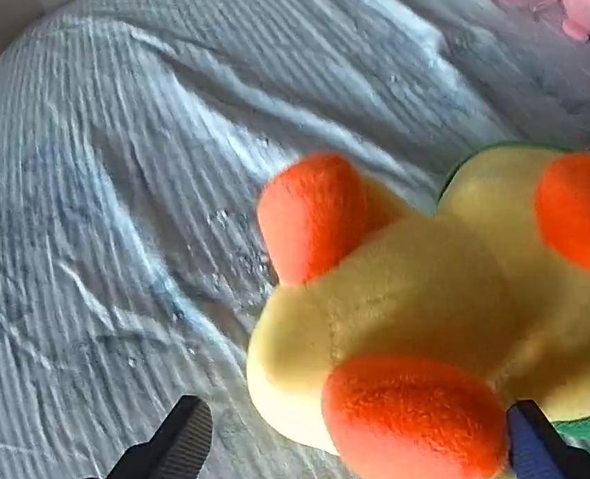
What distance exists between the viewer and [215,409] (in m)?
0.181

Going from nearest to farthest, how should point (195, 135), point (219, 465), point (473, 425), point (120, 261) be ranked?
point (473, 425), point (219, 465), point (120, 261), point (195, 135)

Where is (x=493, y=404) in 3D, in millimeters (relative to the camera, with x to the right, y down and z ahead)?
(47, 39, 89)

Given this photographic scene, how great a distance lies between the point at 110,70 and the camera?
0.324 m

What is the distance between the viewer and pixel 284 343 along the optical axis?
0.130 metres

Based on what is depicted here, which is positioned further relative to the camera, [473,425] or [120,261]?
[120,261]

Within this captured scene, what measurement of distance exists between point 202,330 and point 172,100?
17.4cm

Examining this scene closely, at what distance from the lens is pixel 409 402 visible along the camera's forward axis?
8.9 cm

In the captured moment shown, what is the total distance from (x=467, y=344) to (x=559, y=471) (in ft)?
0.169

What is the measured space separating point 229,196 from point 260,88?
94mm

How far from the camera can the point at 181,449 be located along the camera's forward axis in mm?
91

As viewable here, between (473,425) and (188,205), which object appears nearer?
(473,425)

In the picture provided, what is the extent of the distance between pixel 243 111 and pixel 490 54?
0.203 m

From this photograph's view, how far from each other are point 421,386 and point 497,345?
3.9 cm

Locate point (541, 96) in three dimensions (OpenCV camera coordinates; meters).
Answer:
(0.180, -0.114, 0.273)

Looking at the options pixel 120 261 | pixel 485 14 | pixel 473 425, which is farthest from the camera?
pixel 485 14

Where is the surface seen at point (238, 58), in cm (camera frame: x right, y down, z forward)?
(-4.6, -14.0, 31.0)

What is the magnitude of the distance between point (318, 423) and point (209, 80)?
254 millimetres

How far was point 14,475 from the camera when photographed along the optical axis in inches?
6.58

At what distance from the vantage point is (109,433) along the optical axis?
178mm

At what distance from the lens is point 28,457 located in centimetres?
17.2

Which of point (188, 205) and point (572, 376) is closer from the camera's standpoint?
point (572, 376)

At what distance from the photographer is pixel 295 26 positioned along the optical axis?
13.01 inches
